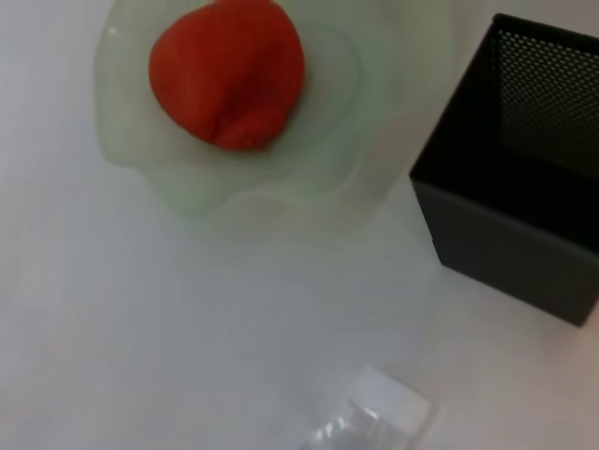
The point at (47, 64) is how far from the camera?
=> 444 mm.
The point at (298, 140) is how far from the camera?
=> 347 mm.
The point at (231, 355) is how far from the camera?
=> 313 mm.
The point at (388, 67) is how far from the camera?
=> 344 mm.
The point at (375, 391) is how far from the camera?
=> 283 mm.
The point at (66, 55) is how far from the camera?
=> 440 mm.
How far is the point at (97, 235) located from the point at (388, 67)?
=> 213 mm.
In three-dimensional space, how far apart are the point at (298, 140) and the point at (66, 55)?
=> 217 mm.
